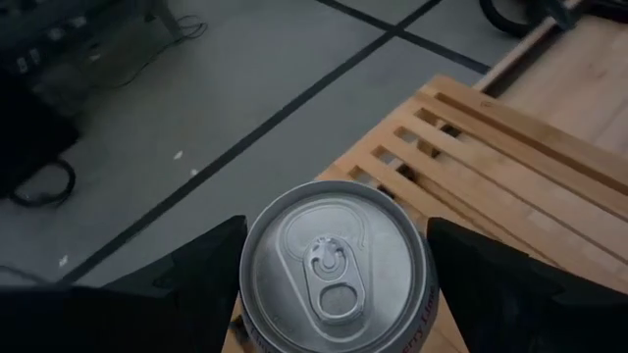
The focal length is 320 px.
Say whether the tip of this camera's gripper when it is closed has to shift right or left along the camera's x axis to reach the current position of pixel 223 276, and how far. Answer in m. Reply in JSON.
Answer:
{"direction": "left", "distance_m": 0.034}

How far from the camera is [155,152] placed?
176.6 cm

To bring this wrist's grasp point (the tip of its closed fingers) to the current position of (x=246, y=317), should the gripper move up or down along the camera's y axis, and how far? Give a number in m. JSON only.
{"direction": "down", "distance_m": 0.020}

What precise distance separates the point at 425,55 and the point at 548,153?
1.792 meters

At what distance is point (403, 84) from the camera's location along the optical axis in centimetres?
172.3

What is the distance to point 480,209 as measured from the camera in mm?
216

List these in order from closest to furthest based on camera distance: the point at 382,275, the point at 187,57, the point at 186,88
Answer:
the point at 382,275 < the point at 186,88 < the point at 187,57

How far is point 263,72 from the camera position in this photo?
199.7 cm

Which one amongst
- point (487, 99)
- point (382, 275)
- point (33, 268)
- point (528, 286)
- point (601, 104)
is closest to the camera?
point (528, 286)

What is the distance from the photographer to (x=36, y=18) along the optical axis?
1800mm

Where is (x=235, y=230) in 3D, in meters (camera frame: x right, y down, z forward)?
(-0.023, 0.015, 0.091)

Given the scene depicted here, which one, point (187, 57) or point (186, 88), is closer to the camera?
point (186, 88)

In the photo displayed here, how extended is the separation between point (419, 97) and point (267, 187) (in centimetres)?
126.6

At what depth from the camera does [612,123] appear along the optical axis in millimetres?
420

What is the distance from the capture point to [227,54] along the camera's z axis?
85.60 inches

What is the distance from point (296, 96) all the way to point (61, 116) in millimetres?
1428

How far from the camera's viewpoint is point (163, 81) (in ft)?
6.975

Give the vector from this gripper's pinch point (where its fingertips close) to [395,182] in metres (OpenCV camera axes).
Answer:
(0.050, -0.016, 0.130)

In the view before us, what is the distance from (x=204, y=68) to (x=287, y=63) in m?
0.583

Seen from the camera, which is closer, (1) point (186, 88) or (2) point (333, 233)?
(2) point (333, 233)

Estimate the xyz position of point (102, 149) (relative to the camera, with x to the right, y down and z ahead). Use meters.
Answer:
(-1.260, -0.177, 1.857)

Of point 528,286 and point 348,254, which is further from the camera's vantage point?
point 348,254

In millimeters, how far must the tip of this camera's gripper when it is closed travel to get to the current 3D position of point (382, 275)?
22

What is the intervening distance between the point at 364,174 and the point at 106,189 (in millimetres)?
1831

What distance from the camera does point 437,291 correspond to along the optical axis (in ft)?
0.310

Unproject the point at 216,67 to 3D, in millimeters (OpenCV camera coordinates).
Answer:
(-664, -749, 2109)

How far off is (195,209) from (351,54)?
1.281 meters
